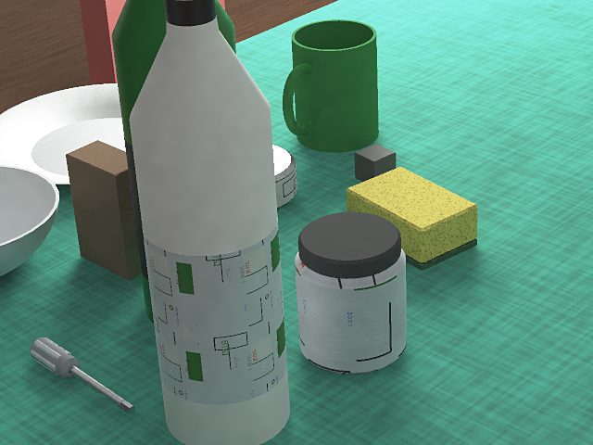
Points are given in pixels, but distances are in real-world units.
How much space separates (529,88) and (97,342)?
596 mm

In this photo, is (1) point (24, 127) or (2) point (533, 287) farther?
(1) point (24, 127)

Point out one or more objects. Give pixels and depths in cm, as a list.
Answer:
- cube (373, 162): 121.7 cm
- mug (333, 86): 126.4 cm

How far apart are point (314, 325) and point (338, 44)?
44.4cm

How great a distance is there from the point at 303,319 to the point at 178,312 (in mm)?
140

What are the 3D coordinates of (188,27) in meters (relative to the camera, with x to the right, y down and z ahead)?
(-0.064, -0.115, 0.788)

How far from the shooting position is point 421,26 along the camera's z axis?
158.0 centimetres

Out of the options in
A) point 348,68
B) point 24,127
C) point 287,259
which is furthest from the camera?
point 24,127

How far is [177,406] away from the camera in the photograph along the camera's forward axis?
90.3 centimetres

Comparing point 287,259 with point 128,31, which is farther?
point 287,259

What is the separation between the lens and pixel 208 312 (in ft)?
2.794

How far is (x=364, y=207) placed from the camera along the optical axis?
3.718ft

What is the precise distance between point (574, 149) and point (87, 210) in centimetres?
47.4

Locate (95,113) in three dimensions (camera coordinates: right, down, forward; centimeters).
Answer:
(-20.9, -11.3, 139.1)

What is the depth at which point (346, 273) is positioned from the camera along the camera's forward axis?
3.056 feet

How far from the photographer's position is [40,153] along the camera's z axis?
1320 mm

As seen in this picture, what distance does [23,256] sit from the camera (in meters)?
1.095

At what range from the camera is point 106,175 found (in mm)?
1068
